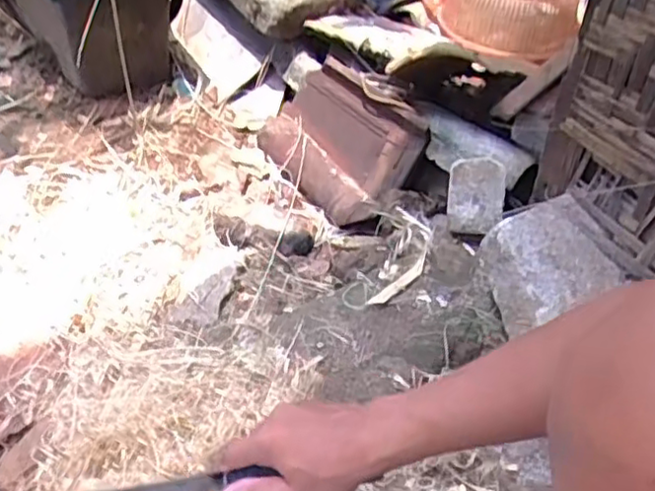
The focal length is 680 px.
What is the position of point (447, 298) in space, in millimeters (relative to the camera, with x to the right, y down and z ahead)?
(153, 67, 873)

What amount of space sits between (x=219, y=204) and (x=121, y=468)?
18.69 inches

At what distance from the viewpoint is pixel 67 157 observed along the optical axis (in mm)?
1120

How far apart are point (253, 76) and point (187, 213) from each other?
344mm

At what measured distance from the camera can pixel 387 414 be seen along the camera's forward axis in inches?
20.39

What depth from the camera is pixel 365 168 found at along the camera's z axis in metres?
1.067

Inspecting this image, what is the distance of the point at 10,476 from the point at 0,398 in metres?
0.101

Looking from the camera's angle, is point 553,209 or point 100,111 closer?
point 553,209

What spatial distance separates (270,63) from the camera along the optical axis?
1197mm

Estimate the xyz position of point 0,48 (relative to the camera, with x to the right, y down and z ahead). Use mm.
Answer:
(-626, -377, 1309)

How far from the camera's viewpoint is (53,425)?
28.19 inches

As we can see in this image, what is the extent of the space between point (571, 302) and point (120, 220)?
63.6cm

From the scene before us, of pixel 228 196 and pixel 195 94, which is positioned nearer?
pixel 228 196

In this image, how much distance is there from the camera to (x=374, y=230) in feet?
3.386

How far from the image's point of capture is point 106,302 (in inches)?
35.88

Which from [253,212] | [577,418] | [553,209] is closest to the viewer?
[577,418]

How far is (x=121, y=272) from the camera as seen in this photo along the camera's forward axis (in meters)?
0.941

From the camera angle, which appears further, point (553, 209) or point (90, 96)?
point (90, 96)

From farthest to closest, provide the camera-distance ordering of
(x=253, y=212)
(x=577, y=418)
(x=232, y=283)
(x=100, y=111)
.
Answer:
(x=100, y=111) > (x=253, y=212) > (x=232, y=283) > (x=577, y=418)

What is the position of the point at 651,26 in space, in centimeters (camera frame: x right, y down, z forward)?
(32.4, -22.0, 68.5)

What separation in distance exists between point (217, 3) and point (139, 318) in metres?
0.631

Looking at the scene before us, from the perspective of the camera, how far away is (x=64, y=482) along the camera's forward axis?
2.211 feet

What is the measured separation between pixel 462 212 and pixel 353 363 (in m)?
0.280
